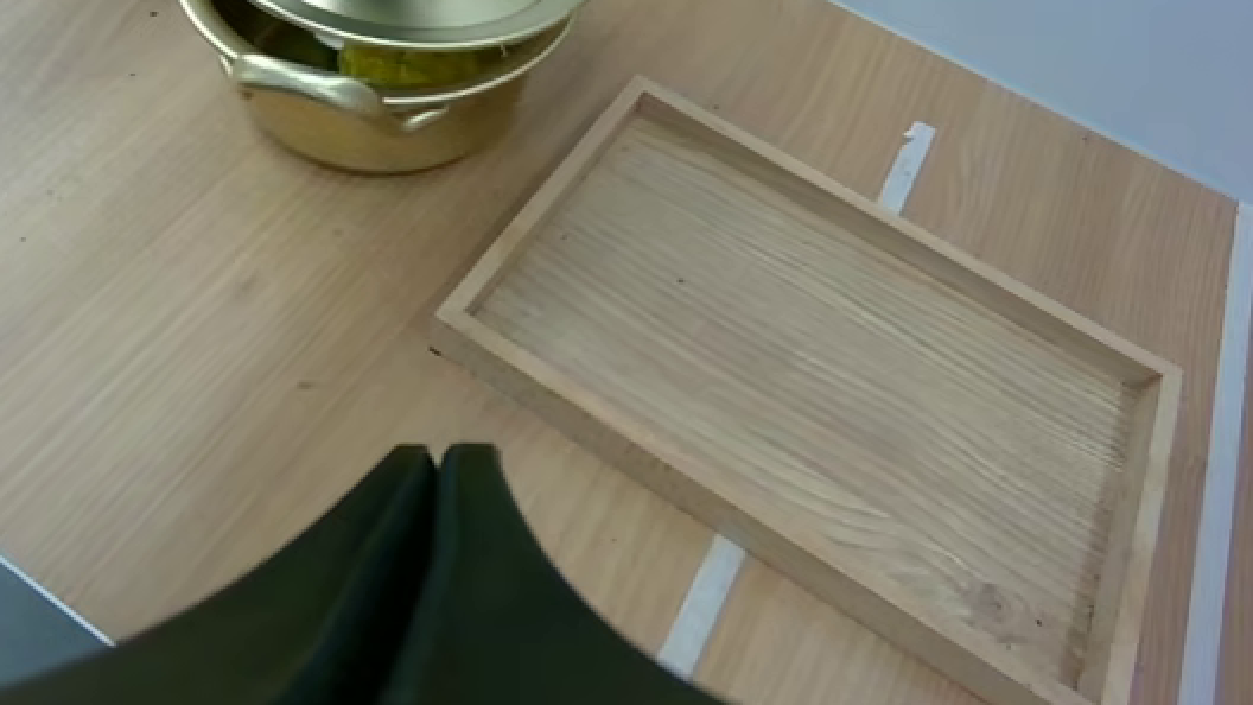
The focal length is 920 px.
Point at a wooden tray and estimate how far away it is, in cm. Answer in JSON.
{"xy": [827, 345], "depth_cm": 37.6}
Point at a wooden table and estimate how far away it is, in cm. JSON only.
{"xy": [70, 252], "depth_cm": 35.9}
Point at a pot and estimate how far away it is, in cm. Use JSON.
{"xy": [378, 119], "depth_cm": 33.4}
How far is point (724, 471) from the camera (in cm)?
33.8
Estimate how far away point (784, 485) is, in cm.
33.8
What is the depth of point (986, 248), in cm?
43.2
